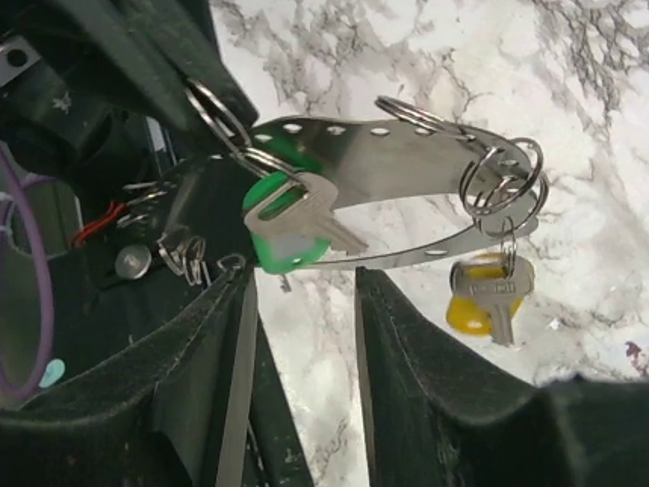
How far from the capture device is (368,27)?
51.1 cm

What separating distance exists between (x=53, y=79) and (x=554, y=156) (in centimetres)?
34.5

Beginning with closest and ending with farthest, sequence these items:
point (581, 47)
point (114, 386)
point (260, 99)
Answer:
point (114, 386), point (581, 47), point (260, 99)

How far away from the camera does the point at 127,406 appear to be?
0.224 feet

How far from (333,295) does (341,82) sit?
0.616 ft

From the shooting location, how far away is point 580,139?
421 millimetres

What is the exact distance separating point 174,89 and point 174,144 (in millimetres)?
384

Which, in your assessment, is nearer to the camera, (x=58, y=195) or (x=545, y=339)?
(x=545, y=339)

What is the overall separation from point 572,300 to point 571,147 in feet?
0.376

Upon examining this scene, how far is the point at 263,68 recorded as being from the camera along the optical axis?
519 millimetres

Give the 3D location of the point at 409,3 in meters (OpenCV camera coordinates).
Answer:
(0.075, -0.213, 0.512)

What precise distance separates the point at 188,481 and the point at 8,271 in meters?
0.459

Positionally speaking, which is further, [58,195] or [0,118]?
[58,195]

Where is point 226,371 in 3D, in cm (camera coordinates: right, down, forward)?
(-2.0, 2.6, 12.2)

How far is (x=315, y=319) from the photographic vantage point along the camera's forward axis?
0.411 meters

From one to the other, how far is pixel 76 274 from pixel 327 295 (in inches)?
8.04

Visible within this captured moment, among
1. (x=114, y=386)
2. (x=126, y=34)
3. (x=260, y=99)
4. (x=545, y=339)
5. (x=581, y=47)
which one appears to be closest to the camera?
(x=114, y=386)

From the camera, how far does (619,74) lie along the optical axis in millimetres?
435

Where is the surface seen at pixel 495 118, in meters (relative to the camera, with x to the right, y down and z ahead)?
(0.130, -0.095, 0.444)

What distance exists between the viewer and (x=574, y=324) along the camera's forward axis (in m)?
0.371

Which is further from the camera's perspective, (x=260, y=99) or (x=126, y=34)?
(x=260, y=99)

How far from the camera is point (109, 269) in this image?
0.461 metres

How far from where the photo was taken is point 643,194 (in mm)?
394
